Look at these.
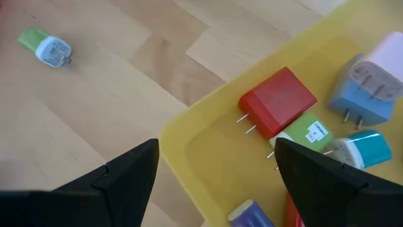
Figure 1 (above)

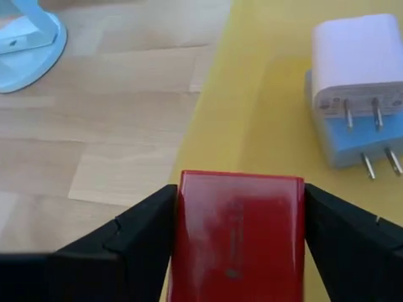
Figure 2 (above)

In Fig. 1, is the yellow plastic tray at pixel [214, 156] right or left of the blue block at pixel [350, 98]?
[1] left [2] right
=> 1
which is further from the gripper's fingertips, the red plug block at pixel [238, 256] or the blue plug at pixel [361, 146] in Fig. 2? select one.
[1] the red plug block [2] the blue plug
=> 2
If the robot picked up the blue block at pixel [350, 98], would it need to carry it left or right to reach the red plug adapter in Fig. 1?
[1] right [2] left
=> 2
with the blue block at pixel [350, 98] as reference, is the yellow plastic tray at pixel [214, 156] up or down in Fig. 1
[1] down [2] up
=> 1
